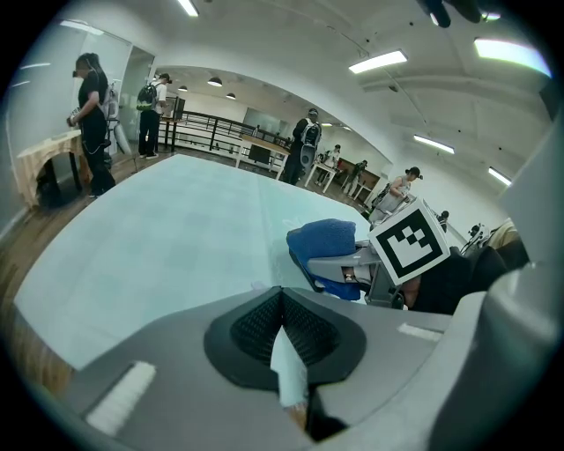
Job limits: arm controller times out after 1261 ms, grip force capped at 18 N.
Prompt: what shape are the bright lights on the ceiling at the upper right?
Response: long, thin rectangles

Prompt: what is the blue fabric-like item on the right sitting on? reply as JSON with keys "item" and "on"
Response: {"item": "blue fabric-like item", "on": "pale table"}

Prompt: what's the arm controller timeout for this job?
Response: The arm controller timeout is 1261 ms.

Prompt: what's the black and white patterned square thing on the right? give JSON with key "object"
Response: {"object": "fiducial marker"}

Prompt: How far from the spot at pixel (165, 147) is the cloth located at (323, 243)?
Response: approx. 4.0 m

